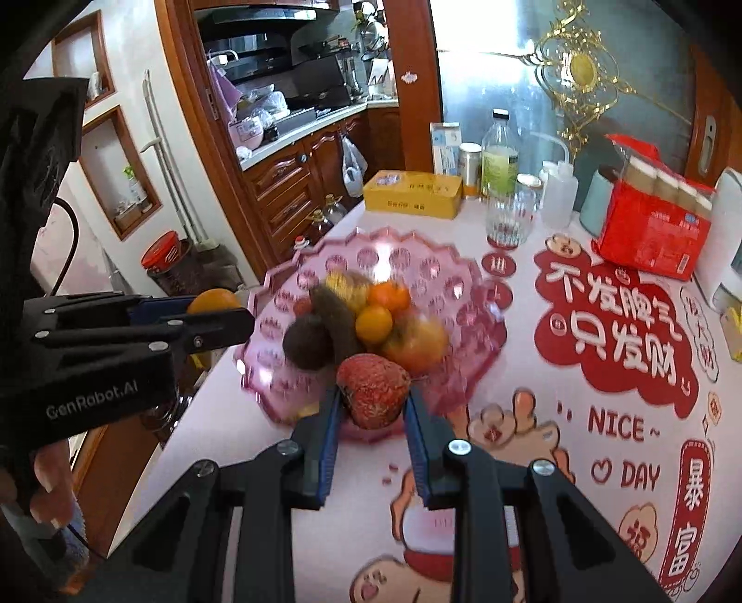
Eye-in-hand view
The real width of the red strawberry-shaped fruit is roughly 1 in.
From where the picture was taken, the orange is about 5 in away.
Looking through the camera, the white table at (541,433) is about 9 in away.
